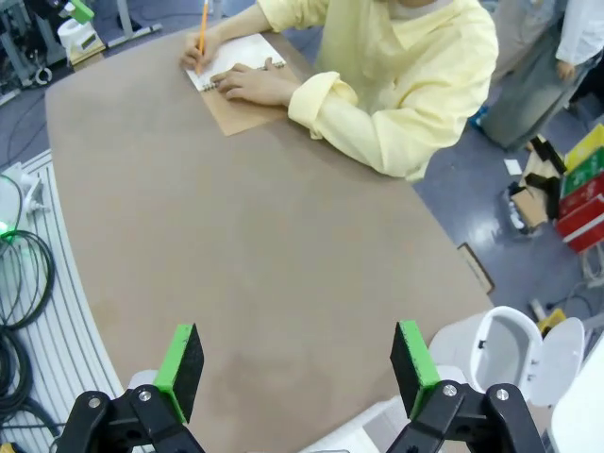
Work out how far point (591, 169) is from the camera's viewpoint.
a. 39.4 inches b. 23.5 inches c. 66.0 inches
c.
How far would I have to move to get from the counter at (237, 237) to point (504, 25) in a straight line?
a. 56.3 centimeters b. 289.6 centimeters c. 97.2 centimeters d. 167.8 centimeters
d.
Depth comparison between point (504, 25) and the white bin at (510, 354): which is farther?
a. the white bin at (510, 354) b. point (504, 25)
b.
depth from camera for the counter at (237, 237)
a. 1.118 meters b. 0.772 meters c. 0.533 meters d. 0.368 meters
c.
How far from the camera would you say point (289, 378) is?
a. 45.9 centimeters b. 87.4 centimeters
a.
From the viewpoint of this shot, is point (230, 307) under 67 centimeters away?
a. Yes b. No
a.
